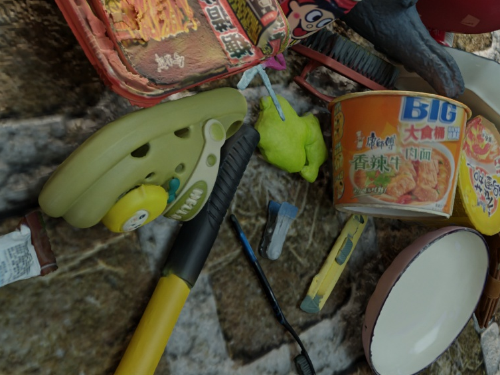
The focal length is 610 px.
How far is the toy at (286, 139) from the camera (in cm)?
60.7
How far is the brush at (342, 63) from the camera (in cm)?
67.2
